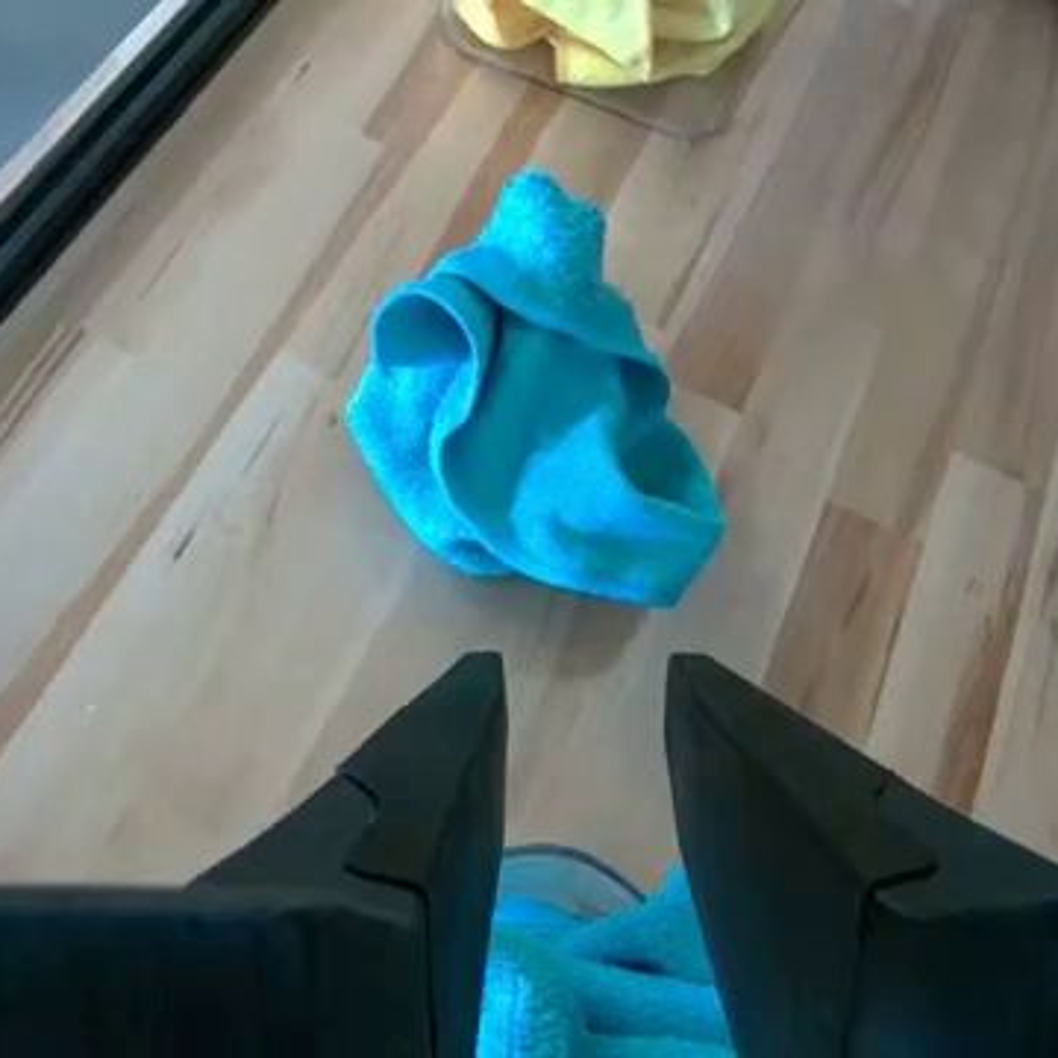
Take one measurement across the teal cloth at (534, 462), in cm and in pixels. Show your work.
Actual span ≈ 12.3 cm
Edges: (449, 257), (587, 591)
Span in the image = √((587 − 449)² + (591 − 257)²) = 361 px
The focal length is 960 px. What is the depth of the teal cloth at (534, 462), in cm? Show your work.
Distance from the camera = focal length × actual span / span in the image = 960 × 12.3 / 361 = 32.7 cm
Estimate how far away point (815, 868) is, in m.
0.066
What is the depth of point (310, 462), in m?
0.361
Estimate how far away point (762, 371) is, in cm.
40.8
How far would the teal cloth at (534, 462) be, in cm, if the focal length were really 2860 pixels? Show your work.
Distance from the camera = focal length × actual span / span in the image = 2860 × 12.3 / 361 = 97.4 cm
